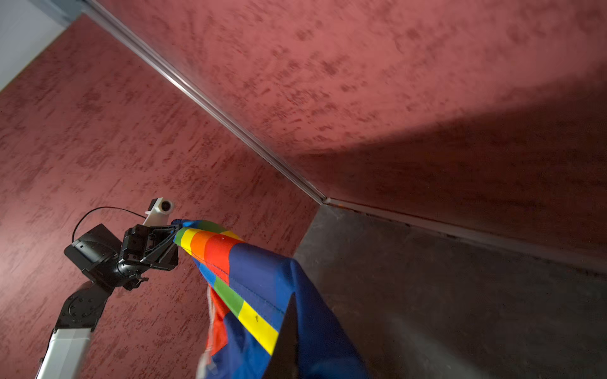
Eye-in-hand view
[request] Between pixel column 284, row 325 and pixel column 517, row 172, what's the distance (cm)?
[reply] 34.8cm
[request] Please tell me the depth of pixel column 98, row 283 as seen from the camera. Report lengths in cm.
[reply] 41.5cm
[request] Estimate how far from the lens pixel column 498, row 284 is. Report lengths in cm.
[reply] 37.6cm
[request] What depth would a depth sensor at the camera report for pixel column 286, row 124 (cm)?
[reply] 53.2cm
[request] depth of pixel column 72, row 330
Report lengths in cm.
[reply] 38.6cm
